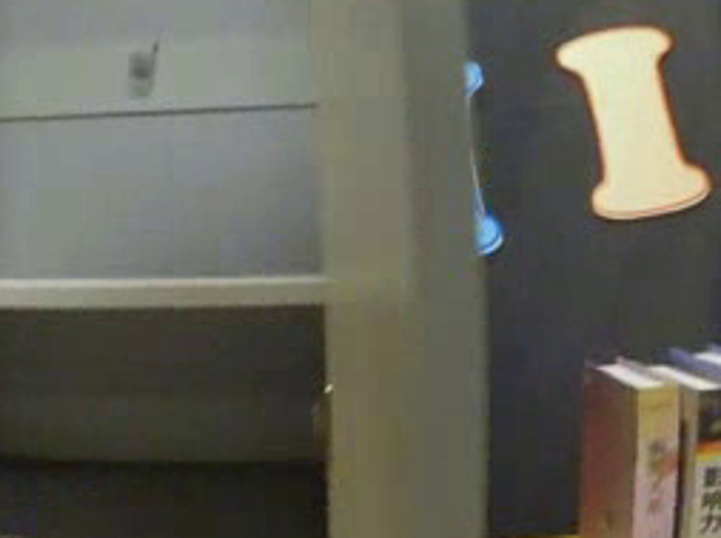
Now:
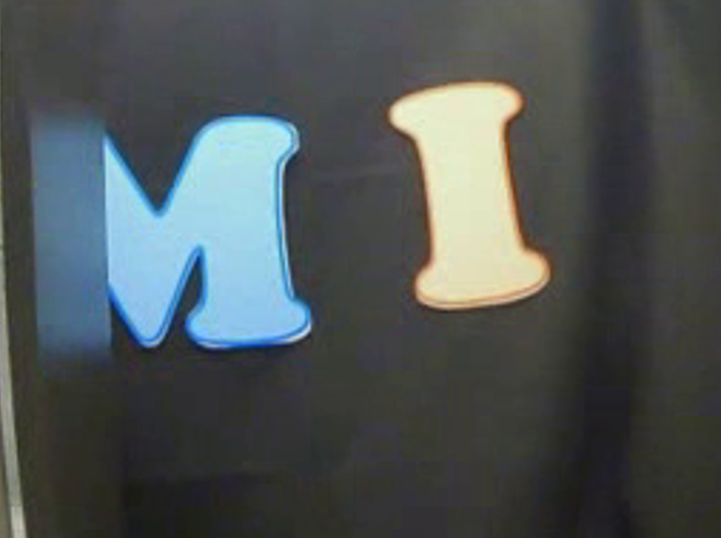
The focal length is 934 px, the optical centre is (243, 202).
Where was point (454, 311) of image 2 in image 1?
[628, 221]
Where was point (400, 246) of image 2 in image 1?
[577, 166]
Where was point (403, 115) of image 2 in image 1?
[569, 56]
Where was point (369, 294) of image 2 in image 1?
[552, 209]
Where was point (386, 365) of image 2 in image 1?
[573, 270]
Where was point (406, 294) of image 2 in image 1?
[585, 208]
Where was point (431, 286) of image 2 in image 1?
[606, 199]
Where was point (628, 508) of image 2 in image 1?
out of view
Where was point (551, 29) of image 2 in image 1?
out of view
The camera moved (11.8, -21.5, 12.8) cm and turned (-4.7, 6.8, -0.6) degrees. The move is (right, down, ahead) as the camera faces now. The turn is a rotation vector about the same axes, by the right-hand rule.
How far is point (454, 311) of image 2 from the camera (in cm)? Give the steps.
In image 1: (628, 221)
Lens distortion: too large to triangulate
Depth ≈ 109.4 cm
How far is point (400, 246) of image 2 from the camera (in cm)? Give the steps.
In image 1: (577, 166)
Lens distortion: too large to triangulate
Depth ≈ 110.7 cm
